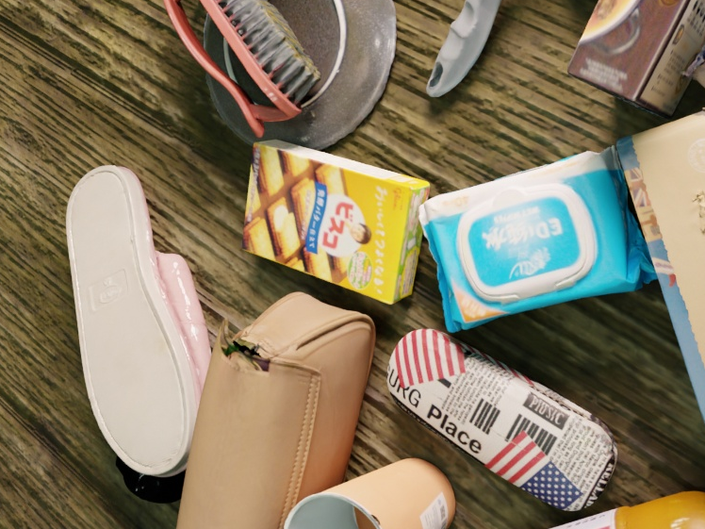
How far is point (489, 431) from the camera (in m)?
0.551
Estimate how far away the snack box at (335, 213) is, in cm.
63.5
